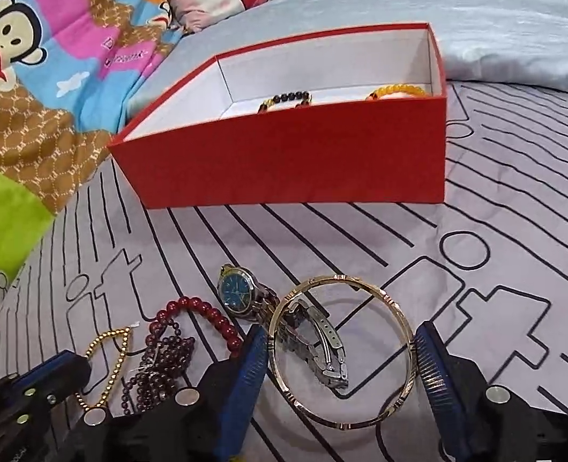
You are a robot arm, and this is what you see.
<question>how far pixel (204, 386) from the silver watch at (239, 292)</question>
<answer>7.7 cm</answer>
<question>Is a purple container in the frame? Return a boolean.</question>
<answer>false</answer>
